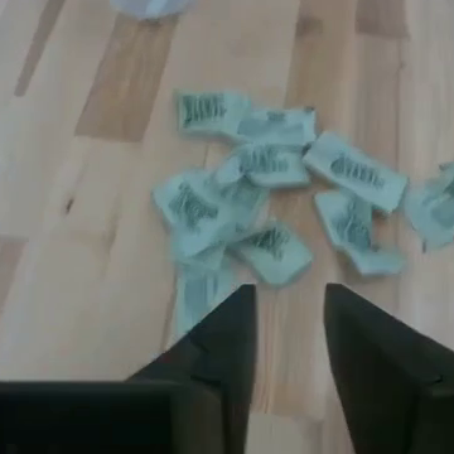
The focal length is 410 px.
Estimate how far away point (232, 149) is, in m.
0.264
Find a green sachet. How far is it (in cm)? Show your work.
Location: (336, 159)
Opposite edges: (313, 146), (400, 198)
Apparent size = √((400 − 313)² + (198 − 146)²) = 101 px
Actual size ≈ 6.1 cm
Depth = focal length × actual size / apparent size = 410 × 6.1 / 101 = 24.8 cm
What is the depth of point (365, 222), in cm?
24.1
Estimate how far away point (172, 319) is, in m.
0.224
